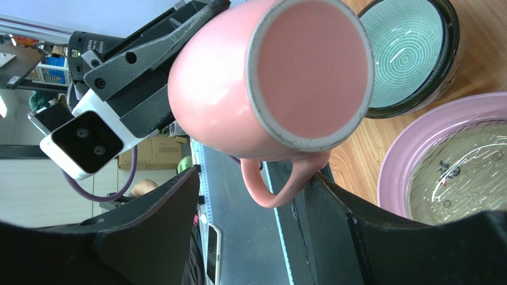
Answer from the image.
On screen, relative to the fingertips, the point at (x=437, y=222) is lower.
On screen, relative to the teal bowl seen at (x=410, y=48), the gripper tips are lower.
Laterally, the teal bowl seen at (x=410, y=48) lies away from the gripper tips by 0.16 m right.
